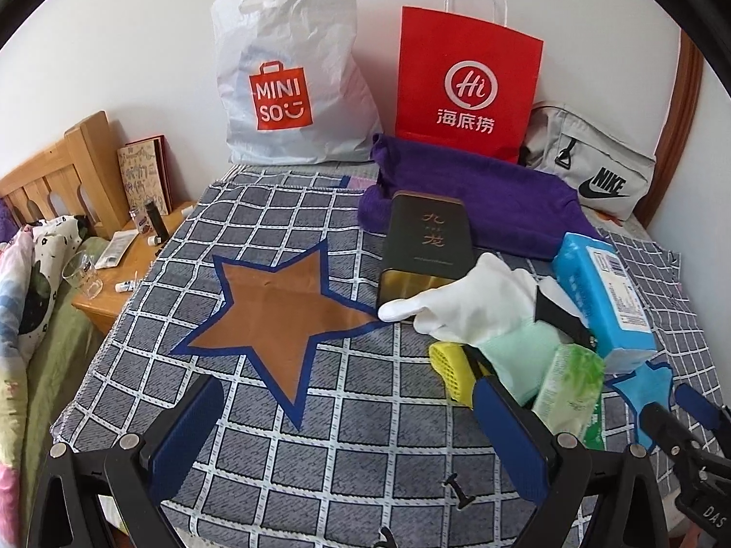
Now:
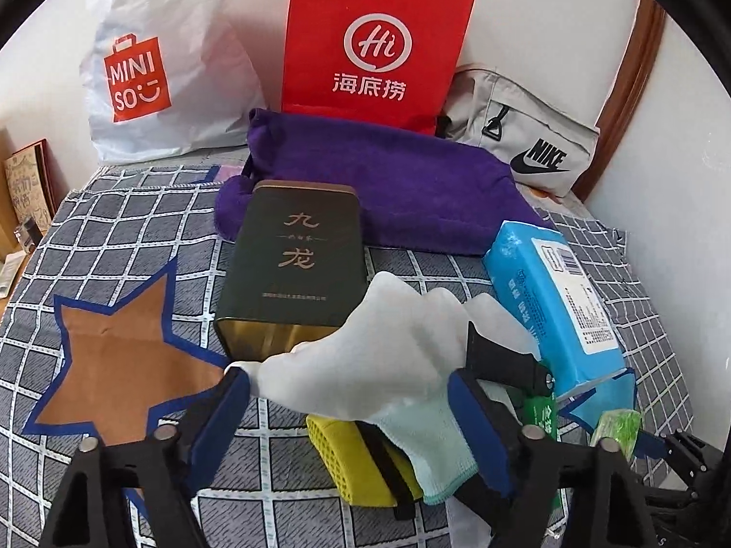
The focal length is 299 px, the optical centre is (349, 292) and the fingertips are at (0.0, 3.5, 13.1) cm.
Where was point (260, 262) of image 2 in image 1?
[409, 240]
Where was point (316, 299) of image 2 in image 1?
[447, 264]
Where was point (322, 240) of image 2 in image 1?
[447, 232]
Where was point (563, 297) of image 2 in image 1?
[606, 288]
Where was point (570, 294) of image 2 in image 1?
[613, 287]
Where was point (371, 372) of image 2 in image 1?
[478, 308]
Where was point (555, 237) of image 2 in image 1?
[606, 247]
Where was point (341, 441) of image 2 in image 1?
[455, 356]
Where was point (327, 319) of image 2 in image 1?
[453, 275]
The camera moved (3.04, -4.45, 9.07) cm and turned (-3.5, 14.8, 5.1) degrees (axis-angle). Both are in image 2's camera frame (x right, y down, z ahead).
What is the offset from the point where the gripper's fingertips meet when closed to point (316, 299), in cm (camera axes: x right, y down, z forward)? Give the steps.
Same point in image 1: (447, 264)
Lens distortion: small
Corrected for the turn = (447, 264) rotated by (3.5, -14.8, -5.1) degrees = (363, 242)
Shift in y = 242 - 299 = -57 px
Pixels from centre = 242 - 292 = -50 px
Depth = (focal length * move down - pixels from centre * move ahead) / shift = (299 * (-4.45) - (-50) * 9.07) / (-57) = (-1330.55 - (-453.5)) / (-57) = -877.05 / (-57) = 15.4 cm
Right of the camera = (x - centre x) * depth / focal length = (316 - 349) * 15.4 / 299 = -1.7 cm
Down from the camera = (y - centre y) * depth / focal length = (299 - 292) * 15.4 / 299 = 0.4 cm
Offset = (right, down, depth) - fingertips = (-1.7, 0.4, 15.4) - (0.0, 3.5, 13.1) = (-1.7, -3.1, 2.3) cm
Would closing now pinch that exact spot? no
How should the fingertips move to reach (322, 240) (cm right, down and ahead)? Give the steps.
Same point in image 1: (447, 232)
Lens distortion: too large to triangulate
Depth: about 17.1 cm
Right of the camera = (x - centre x) * depth / focal length = (322 - 349) * 17.1 / 299 = -1.5 cm
Down from the camera = (y - centre y) * depth / focal length = (240 - 292) * 17.1 / 299 = -3.0 cm
Offset = (right, down, depth) - fingertips = (-1.5, -3.0, 17.1) - (0.0, 3.5, 13.1) = (-1.5, -6.5, 4.0) cm
Would closing now pinch that exact spot? no
